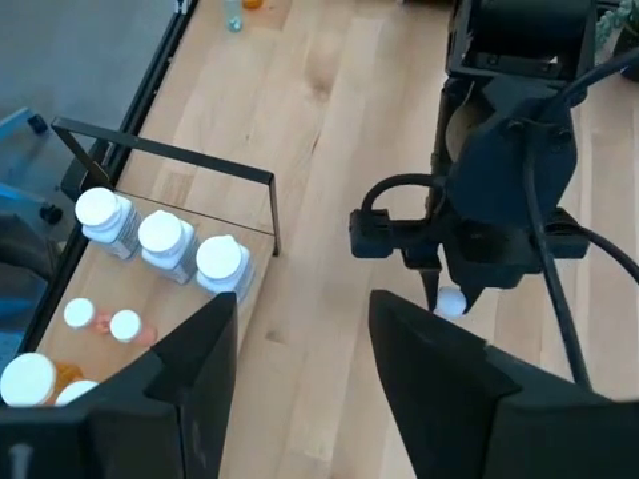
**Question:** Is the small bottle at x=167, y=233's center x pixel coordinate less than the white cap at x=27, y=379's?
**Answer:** no

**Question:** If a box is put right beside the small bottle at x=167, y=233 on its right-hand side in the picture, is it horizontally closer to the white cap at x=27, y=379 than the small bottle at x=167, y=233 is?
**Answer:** no

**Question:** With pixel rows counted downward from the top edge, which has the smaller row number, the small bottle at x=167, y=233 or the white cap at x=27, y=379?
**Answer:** the small bottle

